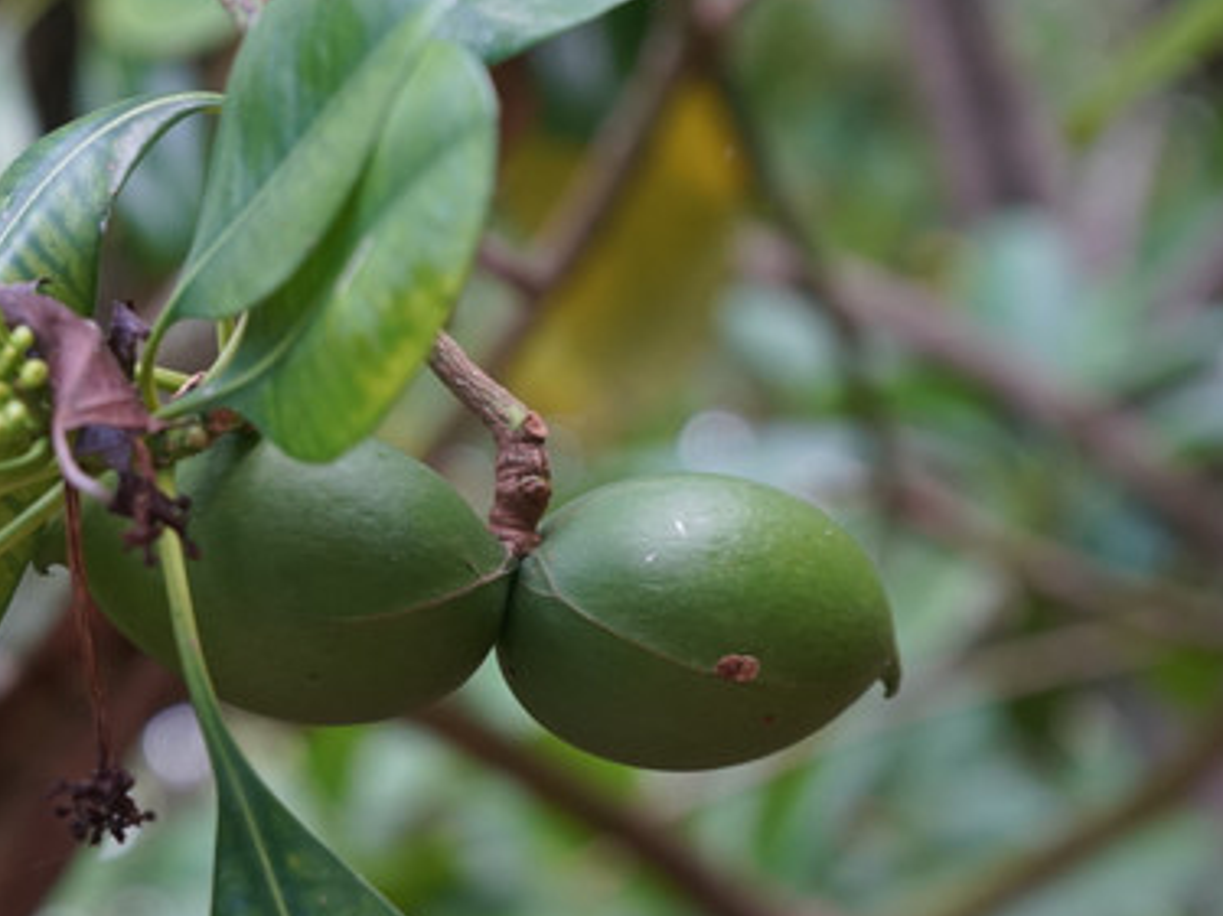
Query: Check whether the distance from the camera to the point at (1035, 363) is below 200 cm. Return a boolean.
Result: True
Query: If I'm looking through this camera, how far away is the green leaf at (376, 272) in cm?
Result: 30.6 cm
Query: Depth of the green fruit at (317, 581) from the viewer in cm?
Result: 33.5 cm
